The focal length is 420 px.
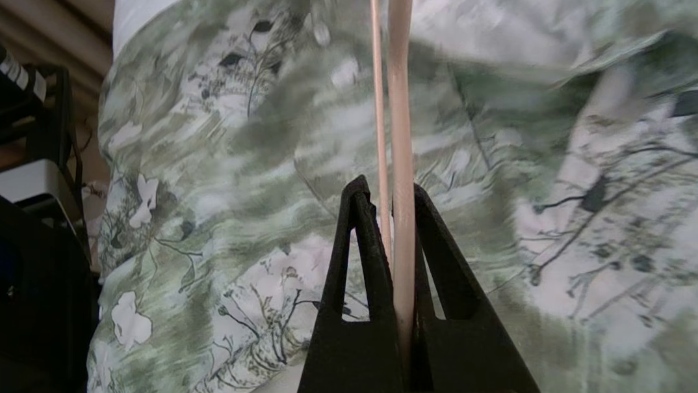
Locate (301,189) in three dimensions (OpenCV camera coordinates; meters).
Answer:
(-0.032, -0.005, 0.286)

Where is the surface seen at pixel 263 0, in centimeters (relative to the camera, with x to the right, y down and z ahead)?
(-8.4, -19.1, 41.1)

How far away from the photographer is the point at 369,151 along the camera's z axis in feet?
0.915

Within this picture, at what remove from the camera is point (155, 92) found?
439 mm

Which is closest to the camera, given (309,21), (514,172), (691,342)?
(691,342)

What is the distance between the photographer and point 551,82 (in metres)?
0.207

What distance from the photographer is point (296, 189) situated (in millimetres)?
287

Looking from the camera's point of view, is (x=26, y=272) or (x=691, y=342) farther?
(x=26, y=272)

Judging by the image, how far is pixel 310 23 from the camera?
364 millimetres

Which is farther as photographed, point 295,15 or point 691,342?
point 295,15

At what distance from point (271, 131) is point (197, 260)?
105mm

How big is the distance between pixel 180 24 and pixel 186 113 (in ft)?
0.458

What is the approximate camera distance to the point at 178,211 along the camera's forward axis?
12.16 inches

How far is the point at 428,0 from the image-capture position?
1.012 ft

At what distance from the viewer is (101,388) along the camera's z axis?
318 millimetres

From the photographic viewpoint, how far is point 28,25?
1206 mm

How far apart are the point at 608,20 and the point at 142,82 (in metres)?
0.438

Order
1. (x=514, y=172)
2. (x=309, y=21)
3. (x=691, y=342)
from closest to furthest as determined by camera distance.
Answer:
(x=691, y=342) → (x=514, y=172) → (x=309, y=21)

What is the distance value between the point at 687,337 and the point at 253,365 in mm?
193

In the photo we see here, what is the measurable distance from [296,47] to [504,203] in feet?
0.765

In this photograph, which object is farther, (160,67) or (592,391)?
(160,67)

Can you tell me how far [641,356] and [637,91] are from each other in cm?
11.6

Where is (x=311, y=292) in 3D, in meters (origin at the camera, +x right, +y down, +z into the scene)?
(-0.022, 0.055, 0.238)
